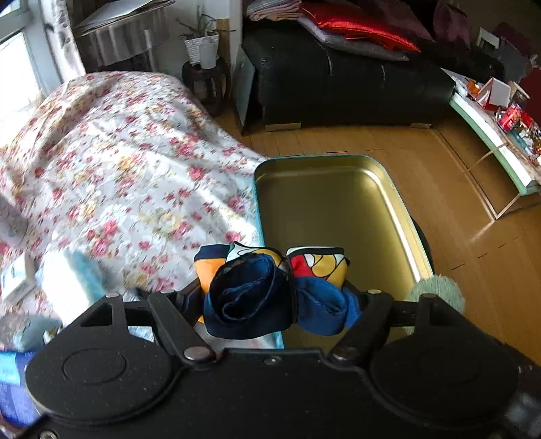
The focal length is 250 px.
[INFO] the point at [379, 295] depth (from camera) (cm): 9.3
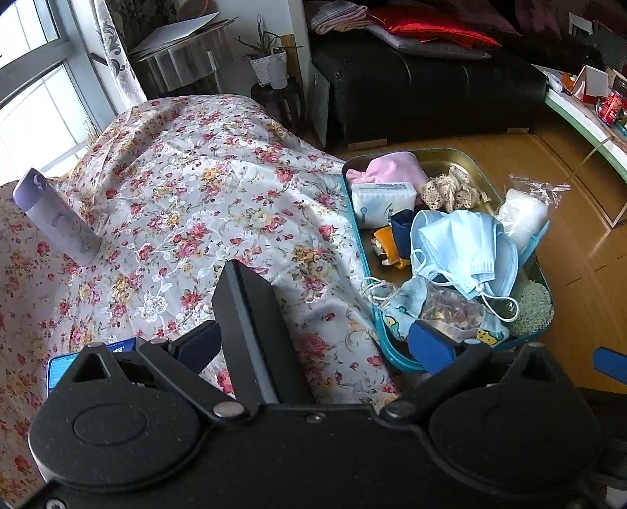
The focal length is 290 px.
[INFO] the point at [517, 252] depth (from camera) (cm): 23.4
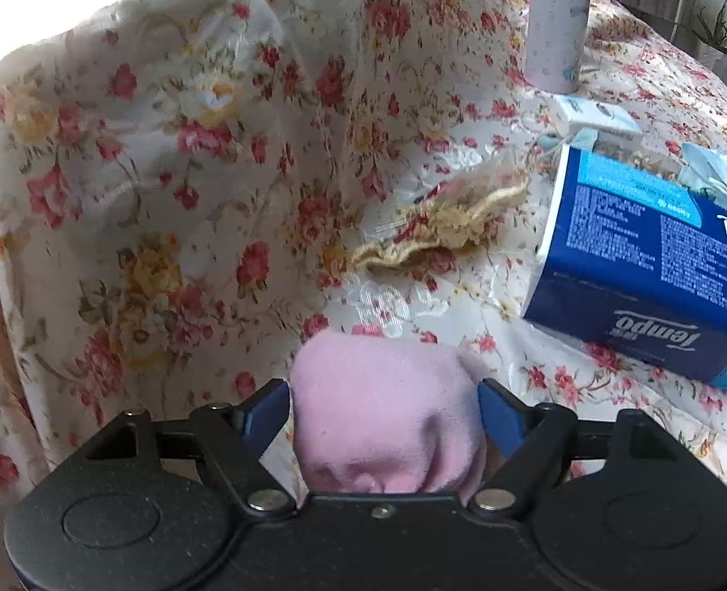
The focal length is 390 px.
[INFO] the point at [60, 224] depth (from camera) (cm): 10.5
